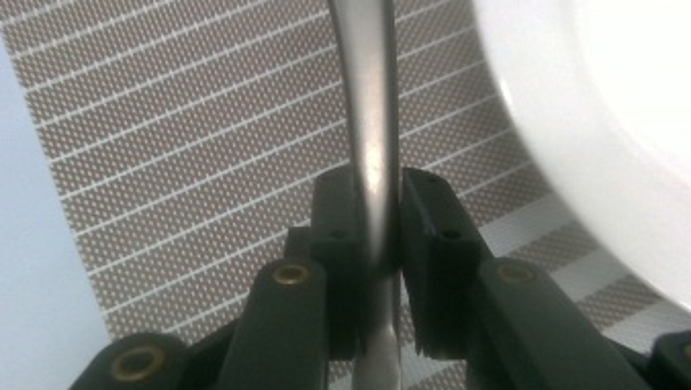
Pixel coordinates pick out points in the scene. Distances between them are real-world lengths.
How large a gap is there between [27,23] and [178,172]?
73mm

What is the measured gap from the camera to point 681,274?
0.111 m

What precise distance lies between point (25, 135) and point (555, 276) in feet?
0.572

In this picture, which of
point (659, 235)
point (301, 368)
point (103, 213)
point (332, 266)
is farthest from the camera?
point (103, 213)

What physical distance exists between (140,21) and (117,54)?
0.044ft

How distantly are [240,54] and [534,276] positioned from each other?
11.6 cm

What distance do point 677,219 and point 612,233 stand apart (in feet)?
0.085

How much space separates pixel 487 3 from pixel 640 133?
0.067 metres

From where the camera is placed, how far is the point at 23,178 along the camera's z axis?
13.6 cm

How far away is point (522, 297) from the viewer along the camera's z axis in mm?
66

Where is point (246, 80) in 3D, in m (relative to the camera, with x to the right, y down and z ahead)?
(-0.033, -0.038, 0.145)

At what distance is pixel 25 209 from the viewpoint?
13.5 cm

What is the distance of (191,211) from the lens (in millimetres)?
138

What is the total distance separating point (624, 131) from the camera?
0.136 meters

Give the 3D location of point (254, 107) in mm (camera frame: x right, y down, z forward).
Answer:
(-30, -29, 144)

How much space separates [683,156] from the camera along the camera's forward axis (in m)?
0.141

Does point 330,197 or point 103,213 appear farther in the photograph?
point 103,213

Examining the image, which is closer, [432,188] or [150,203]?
[432,188]

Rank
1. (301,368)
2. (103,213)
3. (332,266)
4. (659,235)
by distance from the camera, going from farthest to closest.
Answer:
(103,213), (659,235), (332,266), (301,368)

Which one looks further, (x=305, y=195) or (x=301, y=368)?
(x=305, y=195)

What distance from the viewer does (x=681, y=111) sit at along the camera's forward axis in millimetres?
145

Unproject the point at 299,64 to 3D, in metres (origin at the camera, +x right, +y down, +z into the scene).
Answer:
(-0.015, -0.044, 0.147)

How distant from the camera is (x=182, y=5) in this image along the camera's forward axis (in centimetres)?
14.7
